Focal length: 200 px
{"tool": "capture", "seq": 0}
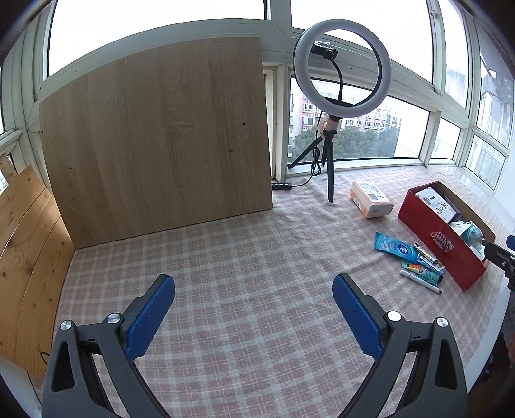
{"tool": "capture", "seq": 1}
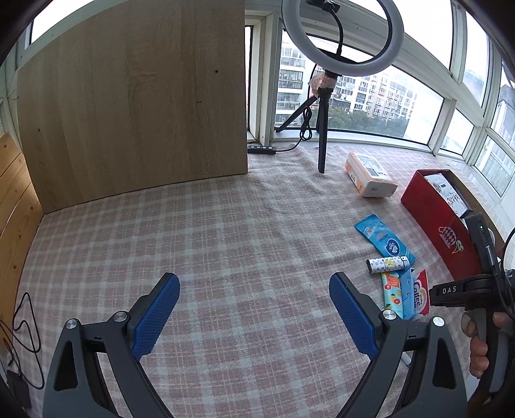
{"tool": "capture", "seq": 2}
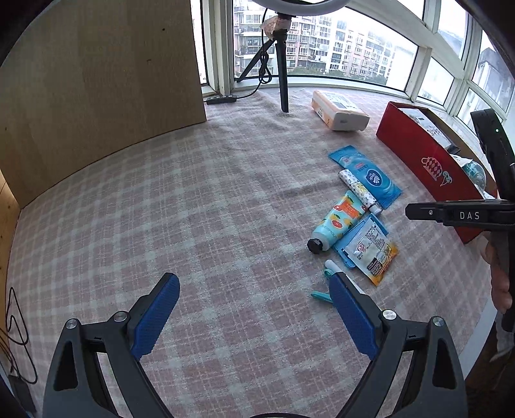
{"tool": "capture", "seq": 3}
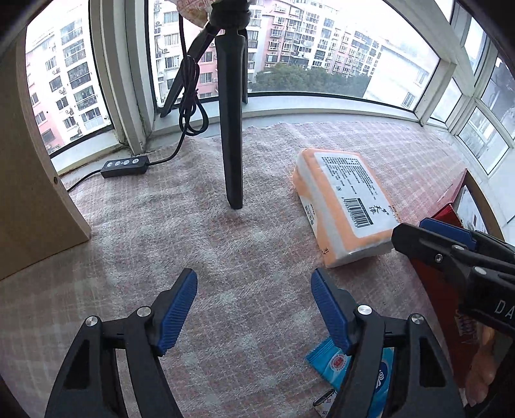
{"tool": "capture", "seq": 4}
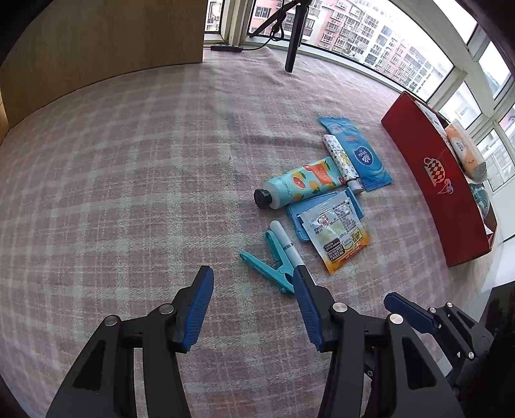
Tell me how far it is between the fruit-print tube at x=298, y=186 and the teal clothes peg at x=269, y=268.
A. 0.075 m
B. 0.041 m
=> A
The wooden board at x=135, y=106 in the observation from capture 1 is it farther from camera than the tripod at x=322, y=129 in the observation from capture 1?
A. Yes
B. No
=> B
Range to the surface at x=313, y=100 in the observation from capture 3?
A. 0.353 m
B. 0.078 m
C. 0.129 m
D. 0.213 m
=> A
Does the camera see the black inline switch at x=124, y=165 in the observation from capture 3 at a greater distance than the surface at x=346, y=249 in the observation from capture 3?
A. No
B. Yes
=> B
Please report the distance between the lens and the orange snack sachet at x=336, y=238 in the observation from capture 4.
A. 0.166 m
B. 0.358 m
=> A
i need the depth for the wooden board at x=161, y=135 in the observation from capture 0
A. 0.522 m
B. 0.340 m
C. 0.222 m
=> B
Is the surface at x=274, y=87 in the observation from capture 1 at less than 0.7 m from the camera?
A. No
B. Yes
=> B
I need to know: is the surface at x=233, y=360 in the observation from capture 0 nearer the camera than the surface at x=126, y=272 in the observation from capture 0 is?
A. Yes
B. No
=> A
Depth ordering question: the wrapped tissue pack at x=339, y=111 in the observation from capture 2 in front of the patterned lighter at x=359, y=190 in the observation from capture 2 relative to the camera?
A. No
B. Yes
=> A
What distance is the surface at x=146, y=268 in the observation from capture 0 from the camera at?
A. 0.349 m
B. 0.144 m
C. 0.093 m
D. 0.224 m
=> A
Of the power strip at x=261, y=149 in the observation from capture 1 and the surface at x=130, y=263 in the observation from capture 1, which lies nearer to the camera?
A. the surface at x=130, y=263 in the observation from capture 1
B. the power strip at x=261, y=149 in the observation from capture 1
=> A
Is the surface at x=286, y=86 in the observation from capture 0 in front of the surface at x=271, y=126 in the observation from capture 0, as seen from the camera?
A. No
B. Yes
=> B
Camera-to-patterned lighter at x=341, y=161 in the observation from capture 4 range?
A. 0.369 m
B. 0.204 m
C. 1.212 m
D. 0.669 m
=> B
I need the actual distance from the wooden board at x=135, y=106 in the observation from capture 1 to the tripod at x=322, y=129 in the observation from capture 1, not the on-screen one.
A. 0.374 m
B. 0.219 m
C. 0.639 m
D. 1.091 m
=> A
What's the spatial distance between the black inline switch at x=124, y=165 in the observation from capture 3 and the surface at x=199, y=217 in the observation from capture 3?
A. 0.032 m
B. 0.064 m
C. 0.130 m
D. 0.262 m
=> C
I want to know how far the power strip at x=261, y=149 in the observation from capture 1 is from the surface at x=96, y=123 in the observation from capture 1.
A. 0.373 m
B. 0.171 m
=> A
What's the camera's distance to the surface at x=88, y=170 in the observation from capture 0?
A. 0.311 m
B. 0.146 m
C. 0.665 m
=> A
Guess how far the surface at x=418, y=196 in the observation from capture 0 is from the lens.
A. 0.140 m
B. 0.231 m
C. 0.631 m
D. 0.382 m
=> D
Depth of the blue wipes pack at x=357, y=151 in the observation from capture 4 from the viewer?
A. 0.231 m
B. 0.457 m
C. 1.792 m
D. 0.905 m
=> A
